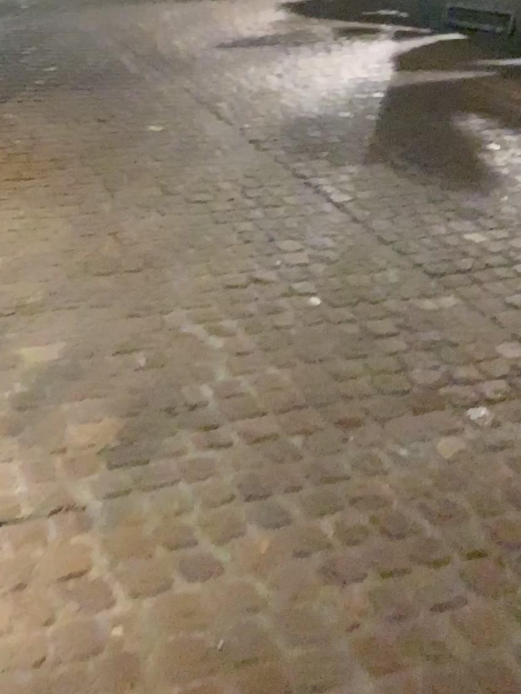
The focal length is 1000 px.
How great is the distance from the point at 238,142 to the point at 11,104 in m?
1.22

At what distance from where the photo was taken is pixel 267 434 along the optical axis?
2.43 m

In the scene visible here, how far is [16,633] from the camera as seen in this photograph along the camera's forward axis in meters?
1.82

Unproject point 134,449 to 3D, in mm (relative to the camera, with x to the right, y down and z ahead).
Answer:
(-292, 236, 2351)

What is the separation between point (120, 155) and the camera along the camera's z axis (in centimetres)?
430

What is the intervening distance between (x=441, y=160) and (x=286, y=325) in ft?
6.07

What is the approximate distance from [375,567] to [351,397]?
0.67m

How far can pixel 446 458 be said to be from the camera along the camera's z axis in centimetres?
239

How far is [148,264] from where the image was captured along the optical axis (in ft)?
10.8

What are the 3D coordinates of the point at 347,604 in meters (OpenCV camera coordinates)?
(0.16, 0.48, 1.92)

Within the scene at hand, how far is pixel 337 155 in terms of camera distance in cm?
443

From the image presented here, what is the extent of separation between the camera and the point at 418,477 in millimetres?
2312

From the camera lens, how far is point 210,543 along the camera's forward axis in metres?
2.06

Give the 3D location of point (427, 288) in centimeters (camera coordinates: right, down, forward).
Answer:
(54, -19, 325)

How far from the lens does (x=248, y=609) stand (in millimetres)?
1899

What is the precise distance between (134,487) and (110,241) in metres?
1.41
